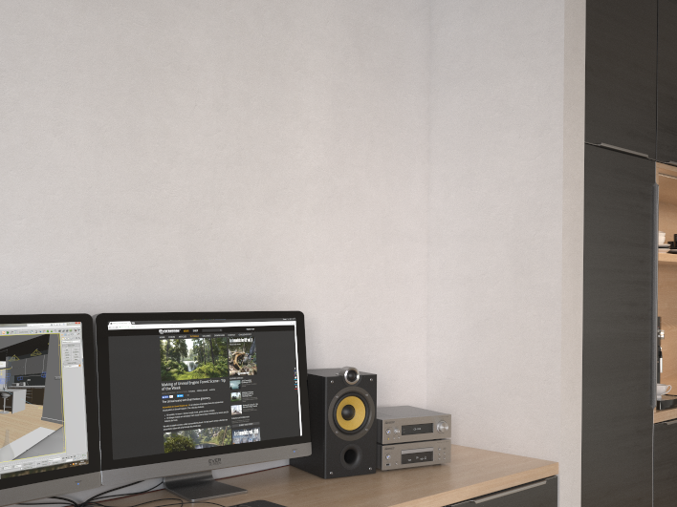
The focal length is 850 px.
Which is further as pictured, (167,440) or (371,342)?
(371,342)

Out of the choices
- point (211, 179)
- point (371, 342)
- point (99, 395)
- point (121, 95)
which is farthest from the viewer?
point (371, 342)

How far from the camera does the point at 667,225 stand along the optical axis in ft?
16.5

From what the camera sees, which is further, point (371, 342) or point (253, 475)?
point (371, 342)

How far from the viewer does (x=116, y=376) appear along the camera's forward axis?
7.46 feet

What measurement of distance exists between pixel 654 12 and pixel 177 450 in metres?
2.64

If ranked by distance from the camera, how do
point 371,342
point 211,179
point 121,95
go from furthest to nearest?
point 371,342, point 211,179, point 121,95

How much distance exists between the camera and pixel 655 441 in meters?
3.54

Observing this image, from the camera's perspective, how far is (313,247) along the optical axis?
2979mm

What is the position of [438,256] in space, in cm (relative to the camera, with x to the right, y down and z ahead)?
(40, 1, 340)

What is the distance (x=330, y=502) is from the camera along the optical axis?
237 cm

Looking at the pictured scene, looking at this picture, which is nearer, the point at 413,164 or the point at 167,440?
the point at 167,440

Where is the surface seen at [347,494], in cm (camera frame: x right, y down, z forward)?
(3, 71, 248)

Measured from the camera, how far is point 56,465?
2.11m

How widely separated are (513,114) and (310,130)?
0.78 m

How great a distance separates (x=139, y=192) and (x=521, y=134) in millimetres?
1450

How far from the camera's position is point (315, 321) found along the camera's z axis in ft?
9.77

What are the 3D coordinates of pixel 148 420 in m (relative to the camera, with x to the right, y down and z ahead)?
(-0.53, 0.46, 2.32)

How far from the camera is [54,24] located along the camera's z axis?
2.30 m

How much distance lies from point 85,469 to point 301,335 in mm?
818

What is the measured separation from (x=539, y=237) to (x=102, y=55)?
5.34ft

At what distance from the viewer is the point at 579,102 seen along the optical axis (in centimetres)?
312

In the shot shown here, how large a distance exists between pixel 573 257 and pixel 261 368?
1.23 metres
